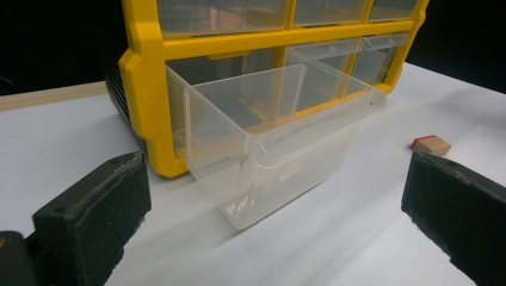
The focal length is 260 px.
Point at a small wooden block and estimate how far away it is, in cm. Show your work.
Pixel: (431, 145)
Endpoints: (414, 141), (449, 148)
Size in pixels = √((449 − 414)² + (148 − 141)²) = 36 px
Actual size ≈ 4.1 cm
Depth = focal length × actual size ÷ size in pixels = 260 × 4.1 ÷ 36 = 29.6 cm
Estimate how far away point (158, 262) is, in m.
0.174
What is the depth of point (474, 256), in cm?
6.5
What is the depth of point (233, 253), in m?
0.185
